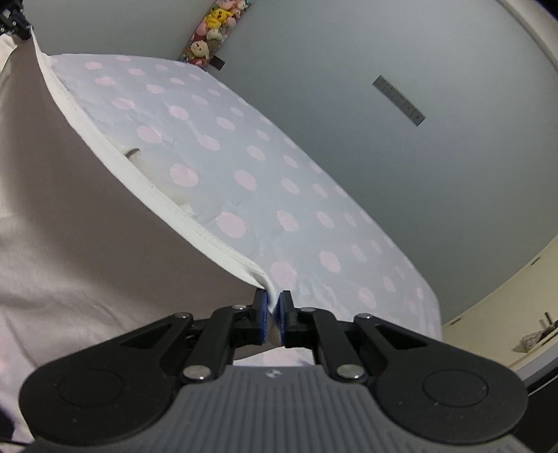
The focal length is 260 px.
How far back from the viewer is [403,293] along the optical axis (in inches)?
30.88

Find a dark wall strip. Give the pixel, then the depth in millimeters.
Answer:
[399, 100], 1434 millimeters

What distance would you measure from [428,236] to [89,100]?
79.59 inches

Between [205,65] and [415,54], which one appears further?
[205,65]

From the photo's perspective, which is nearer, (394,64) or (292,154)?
(292,154)

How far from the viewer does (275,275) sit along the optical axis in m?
0.485

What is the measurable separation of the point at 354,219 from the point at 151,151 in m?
0.707

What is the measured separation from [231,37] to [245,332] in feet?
7.635

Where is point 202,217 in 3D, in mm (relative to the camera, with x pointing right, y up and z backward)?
(-133, 27, -466)

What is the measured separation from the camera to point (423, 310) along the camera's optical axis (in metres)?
0.804

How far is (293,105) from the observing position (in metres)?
1.726

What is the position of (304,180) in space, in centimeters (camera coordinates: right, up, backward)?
(10.1, 17.3, -86.2)

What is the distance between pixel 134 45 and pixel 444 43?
219.4 cm

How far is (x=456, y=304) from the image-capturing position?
67.58 inches

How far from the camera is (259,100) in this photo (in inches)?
71.22

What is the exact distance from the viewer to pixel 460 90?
3.959 ft

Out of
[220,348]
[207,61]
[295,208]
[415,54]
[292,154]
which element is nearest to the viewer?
[220,348]

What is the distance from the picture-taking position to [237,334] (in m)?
0.089

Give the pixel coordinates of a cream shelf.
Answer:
(494,325)
